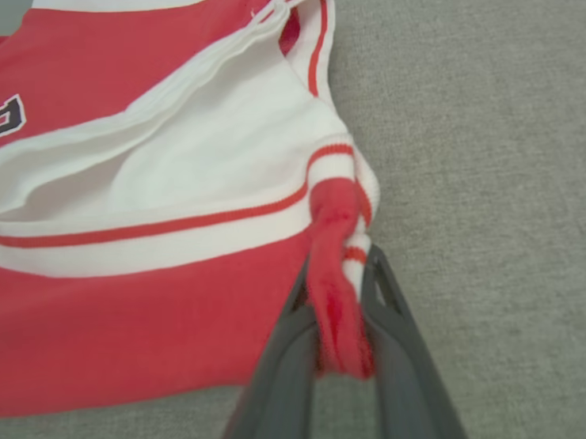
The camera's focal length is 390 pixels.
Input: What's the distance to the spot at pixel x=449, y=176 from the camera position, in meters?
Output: 0.131 meters.
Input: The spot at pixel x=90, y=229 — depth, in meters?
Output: 0.155 meters.
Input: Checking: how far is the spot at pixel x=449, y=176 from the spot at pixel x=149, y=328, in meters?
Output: 0.113 meters.
